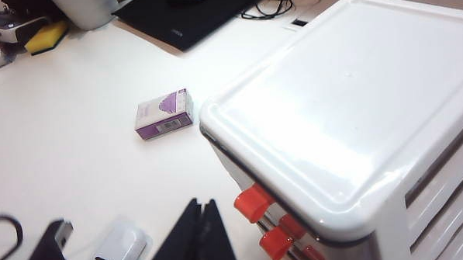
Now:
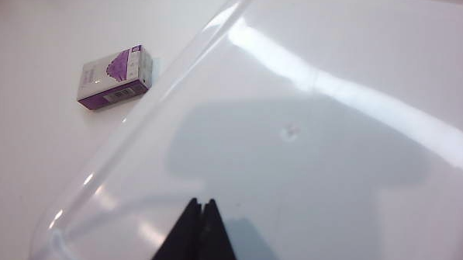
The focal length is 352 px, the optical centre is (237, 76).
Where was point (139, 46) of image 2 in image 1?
[185, 89]
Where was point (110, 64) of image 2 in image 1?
[161, 102]
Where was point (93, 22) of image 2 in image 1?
[139, 78]
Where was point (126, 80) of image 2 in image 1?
[175, 112]
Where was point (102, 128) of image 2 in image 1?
[154, 152]
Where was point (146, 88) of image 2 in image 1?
[190, 119]
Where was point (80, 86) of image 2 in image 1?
[137, 119]
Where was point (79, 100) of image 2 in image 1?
[137, 130]
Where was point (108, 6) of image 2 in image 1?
[152, 66]
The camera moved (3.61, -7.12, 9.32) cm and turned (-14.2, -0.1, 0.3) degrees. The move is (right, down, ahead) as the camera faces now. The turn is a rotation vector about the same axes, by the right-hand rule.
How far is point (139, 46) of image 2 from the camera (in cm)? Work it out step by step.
Same point in image 1: (185, 89)
Lens distortion: small
Without the rotation = (185, 89) rotated by (14.2, 0.1, -0.3) degrees = (184, 1)
Parallax in x = 184 − 139 = 45 px
Pixels from centre = 184 − 237 = -53 px
Depth = (focal length × move right − pixels from centre × move ahead) / parallax = (352 × 3.61 − (-53) × 9.32) / 45 = (1270.72 − (-493.96)) / 45 = 1764.68 / 45 = 39.2 cm
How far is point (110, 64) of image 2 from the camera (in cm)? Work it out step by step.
Same point in image 1: (161, 102)
Lens distortion: small
Without the rotation = (161, 102) rotated by (14.2, 0.1, -0.3) degrees = (161, 15)
Parallax in x = 161 − 110 = 51 px
Pixels from centre = 161 − 237 = -76 px
Depth = (focal length × move right − pixels from centre × move ahead) / parallax = (352 × 3.61 − (-76) × 9.32) / 51 = (1270.72 − (-708.32)) / 51 = 1979.04 / 51 = 38.8 cm
